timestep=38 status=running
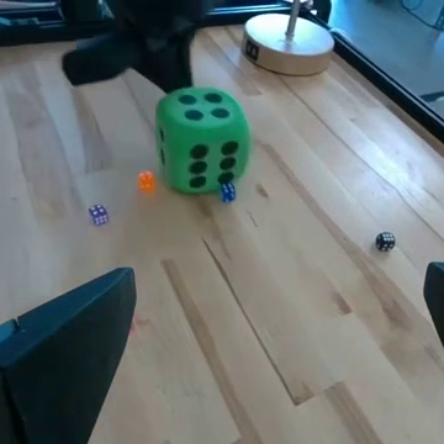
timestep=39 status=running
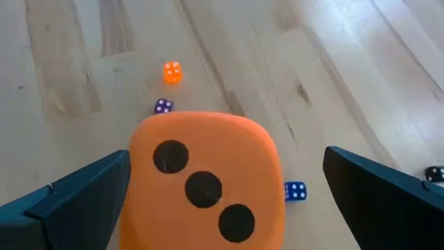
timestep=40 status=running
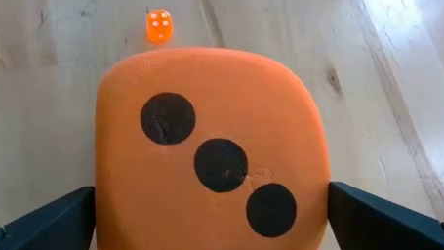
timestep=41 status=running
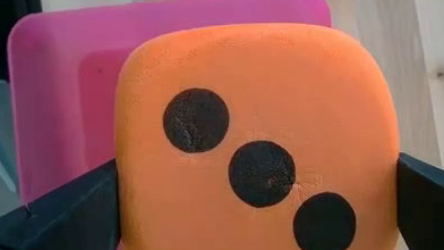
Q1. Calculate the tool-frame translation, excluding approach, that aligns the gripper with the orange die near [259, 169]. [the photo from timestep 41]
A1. Move the gripper 0.004 m left and 0.010 m up.

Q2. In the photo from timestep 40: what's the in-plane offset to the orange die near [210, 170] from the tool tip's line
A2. Needs 0.004 m left and 0.013 m up to point at the orange die near [210, 170].

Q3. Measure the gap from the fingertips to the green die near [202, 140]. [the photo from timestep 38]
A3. It measures 0.252 m.

